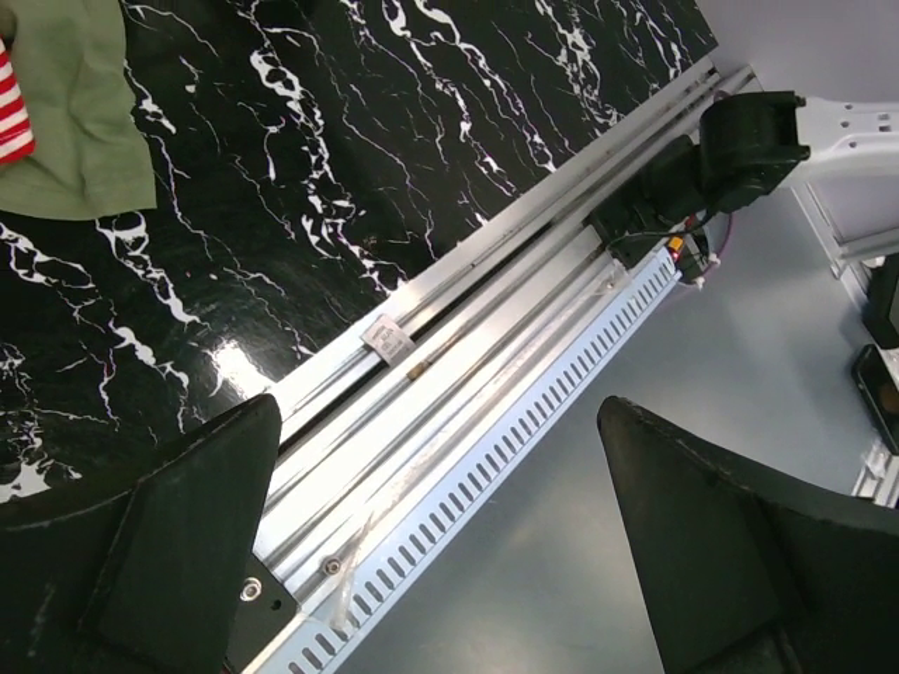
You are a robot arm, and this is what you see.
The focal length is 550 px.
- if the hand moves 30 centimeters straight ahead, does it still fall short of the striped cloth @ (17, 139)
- no
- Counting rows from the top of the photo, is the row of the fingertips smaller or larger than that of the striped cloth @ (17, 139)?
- larger
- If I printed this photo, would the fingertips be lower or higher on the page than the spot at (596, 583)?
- higher
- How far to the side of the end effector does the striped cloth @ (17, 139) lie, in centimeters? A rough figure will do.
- left 22 centimeters
